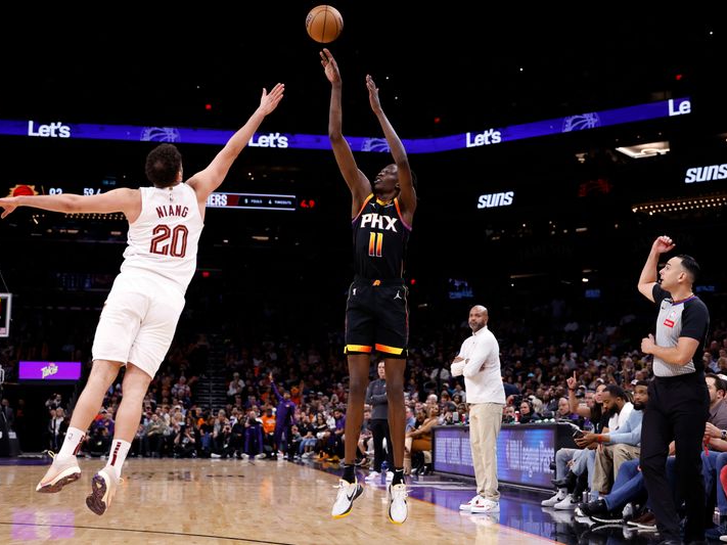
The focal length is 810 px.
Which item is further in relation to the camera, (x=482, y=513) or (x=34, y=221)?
(x=34, y=221)

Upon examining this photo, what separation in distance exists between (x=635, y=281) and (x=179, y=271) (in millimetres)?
25226

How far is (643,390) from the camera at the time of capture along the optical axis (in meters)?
7.85

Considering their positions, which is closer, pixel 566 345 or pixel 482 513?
pixel 482 513

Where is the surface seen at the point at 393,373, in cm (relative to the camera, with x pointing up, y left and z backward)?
(-73, -21, -582)

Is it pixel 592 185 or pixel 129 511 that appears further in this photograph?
pixel 592 185

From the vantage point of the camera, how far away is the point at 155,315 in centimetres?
479

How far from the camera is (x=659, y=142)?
89.6ft

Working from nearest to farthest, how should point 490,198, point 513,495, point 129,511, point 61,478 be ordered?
1. point 61,478
2. point 129,511
3. point 513,495
4. point 490,198

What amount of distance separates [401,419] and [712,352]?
16.0 m

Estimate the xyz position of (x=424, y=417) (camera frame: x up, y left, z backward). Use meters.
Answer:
(-2.83, -1.20, -15.79)

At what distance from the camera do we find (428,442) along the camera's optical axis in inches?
595

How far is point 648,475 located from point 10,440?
17.2m

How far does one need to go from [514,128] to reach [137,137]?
14.0 m

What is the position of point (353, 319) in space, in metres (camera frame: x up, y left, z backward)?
(-0.34, 0.07, -5.83)

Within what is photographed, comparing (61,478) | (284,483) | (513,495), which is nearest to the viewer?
(61,478)

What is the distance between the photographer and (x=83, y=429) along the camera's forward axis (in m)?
4.64

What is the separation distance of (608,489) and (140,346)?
5840 mm

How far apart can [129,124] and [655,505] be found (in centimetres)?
2774

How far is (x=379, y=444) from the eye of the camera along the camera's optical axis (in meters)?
13.6

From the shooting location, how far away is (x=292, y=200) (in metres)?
31.5

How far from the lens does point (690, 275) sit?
619cm

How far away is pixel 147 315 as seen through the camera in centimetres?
478
